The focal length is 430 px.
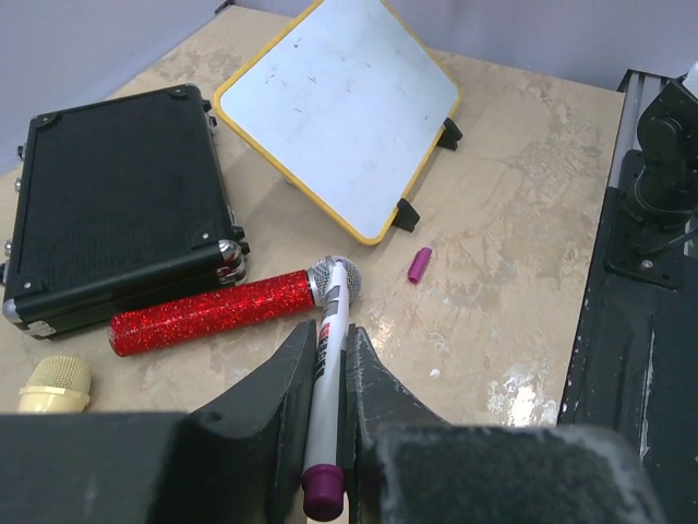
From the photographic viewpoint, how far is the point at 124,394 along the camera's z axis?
0.376 metres

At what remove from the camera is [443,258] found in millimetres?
454

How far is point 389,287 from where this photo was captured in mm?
435

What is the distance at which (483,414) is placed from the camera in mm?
361

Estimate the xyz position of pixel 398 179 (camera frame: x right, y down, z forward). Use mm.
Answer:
(48, -96, 476)

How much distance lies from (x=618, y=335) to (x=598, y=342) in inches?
0.86

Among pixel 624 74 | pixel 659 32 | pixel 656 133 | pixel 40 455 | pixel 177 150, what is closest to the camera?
pixel 40 455

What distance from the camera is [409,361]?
1.278 ft

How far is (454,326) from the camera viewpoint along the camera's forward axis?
0.408 m

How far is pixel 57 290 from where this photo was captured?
14.52 inches

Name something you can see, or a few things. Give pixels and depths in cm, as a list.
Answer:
- white marker (325, 382): 11.4 cm

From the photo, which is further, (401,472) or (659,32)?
(659,32)

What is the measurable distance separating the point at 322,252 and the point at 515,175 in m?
0.261

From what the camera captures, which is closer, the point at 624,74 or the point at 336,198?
the point at 336,198

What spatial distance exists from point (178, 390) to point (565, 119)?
586 mm

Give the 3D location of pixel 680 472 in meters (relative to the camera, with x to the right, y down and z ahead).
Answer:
(0.250, 0.159, 0.325)

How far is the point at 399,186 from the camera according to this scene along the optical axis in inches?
18.69

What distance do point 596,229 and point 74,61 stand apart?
2.415 ft
